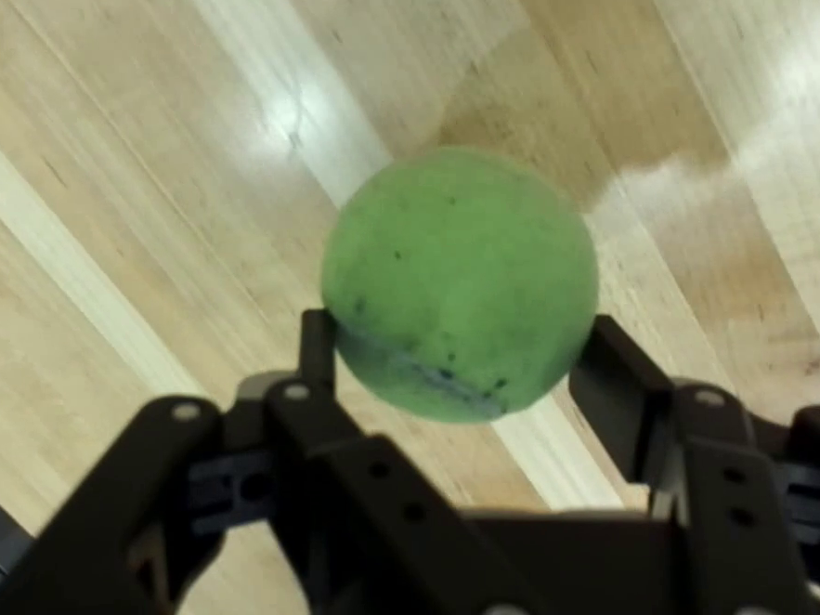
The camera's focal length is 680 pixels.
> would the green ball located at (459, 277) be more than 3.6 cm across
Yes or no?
yes
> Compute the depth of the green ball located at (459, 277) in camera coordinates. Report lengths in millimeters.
Estimated at 138 mm.
